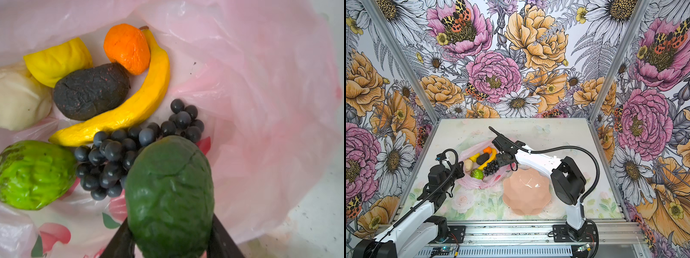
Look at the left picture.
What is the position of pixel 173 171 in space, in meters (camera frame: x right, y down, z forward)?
(0.001, 0.021, 0.072)

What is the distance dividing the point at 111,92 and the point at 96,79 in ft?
0.062

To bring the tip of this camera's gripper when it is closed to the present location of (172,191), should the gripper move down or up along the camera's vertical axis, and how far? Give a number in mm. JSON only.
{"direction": "up", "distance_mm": 27}

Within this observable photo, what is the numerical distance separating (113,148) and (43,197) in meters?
0.102

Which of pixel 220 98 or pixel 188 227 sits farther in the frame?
pixel 220 98

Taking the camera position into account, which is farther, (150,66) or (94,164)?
(150,66)

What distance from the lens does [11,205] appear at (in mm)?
145

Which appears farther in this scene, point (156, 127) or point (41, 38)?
point (156, 127)

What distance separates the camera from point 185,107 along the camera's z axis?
0.195 m

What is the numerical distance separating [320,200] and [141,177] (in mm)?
233

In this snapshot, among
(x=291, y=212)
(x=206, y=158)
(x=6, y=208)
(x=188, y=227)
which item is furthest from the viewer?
(x=291, y=212)

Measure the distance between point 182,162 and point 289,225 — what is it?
19.9 centimetres

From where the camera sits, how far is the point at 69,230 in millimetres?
175

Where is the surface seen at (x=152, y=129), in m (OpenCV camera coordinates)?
(-0.021, 0.001, 0.155)

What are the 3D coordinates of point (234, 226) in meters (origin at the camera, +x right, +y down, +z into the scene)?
(0.050, 0.074, 0.114)

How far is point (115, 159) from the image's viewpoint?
0.134 m

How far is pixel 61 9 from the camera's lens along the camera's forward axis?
3.51 inches

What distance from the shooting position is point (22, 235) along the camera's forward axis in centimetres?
14.1

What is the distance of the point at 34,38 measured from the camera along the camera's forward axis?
0.098 metres

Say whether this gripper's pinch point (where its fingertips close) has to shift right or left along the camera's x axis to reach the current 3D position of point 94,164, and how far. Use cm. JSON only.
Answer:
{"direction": "left", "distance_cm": 8.4}

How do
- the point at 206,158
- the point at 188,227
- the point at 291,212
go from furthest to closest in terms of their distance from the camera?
the point at 291,212
the point at 206,158
the point at 188,227

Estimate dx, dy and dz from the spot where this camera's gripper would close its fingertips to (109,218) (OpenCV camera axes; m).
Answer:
(-0.083, 0.058, 0.098)

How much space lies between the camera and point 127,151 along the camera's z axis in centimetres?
14.7

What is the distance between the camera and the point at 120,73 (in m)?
0.170

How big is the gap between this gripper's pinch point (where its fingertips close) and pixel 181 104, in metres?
0.123

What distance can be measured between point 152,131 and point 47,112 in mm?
155
